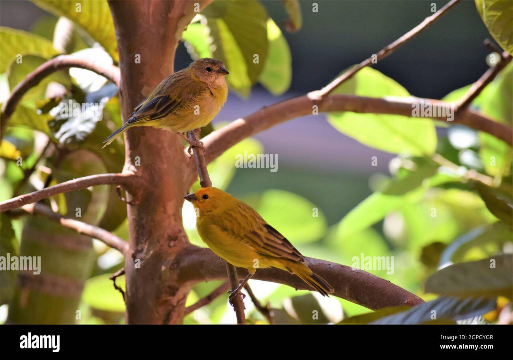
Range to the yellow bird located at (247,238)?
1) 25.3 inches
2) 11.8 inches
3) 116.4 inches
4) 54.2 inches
1
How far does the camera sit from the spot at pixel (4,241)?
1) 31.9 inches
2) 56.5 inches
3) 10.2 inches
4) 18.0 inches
1
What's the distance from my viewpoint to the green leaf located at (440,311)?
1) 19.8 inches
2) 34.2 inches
1
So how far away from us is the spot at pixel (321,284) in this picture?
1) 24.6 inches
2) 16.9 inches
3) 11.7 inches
1
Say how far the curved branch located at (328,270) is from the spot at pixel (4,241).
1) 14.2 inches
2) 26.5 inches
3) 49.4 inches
1
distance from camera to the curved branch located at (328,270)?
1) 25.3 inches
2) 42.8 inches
1
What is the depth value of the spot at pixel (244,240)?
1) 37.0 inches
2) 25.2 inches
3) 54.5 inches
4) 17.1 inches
2
